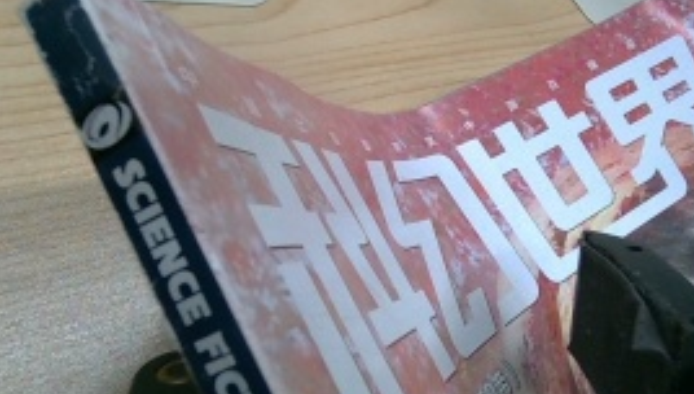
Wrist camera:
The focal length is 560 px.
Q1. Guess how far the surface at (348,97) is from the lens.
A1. 16.5 cm.

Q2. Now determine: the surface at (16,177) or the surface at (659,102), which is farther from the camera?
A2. The surface at (659,102).

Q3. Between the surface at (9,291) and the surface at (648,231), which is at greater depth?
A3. The surface at (648,231).

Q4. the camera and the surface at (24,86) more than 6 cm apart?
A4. Yes.

